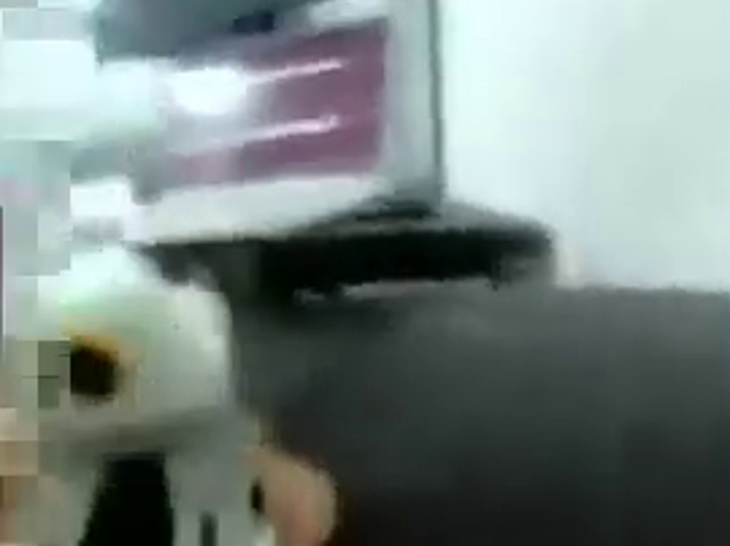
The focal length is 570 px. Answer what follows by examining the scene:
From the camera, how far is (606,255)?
105.5 centimetres

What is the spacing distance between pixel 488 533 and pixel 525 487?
0.137 feet

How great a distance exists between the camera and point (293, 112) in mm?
744

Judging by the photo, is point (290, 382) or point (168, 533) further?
point (290, 382)

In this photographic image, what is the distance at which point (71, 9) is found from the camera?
2009mm

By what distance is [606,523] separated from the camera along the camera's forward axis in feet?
0.702

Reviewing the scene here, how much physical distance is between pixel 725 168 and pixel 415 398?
0.600 metres

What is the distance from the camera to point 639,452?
273mm

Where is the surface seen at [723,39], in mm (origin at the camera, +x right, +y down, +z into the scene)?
(463, -355, 629)

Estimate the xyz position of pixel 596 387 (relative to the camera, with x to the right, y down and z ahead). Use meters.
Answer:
(0.159, 0.074, 0.366)

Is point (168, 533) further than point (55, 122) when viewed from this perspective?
No

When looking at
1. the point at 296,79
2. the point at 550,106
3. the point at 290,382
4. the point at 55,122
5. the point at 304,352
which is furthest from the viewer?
the point at 55,122

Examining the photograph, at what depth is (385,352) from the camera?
46.5cm

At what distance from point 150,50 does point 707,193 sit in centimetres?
85.1

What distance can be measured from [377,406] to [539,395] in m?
0.107

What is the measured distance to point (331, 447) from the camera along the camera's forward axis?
12.07 inches

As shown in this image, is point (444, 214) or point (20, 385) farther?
point (444, 214)

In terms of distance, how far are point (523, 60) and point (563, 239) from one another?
486 mm

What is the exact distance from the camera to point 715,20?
63.8 cm

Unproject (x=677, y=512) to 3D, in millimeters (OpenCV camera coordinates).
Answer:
(143, 102, 216)

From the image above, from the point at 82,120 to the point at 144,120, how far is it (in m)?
0.268

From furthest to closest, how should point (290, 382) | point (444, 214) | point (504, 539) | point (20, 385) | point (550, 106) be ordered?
point (444, 214) → point (550, 106) → point (290, 382) → point (504, 539) → point (20, 385)

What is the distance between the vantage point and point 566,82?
1.139 metres
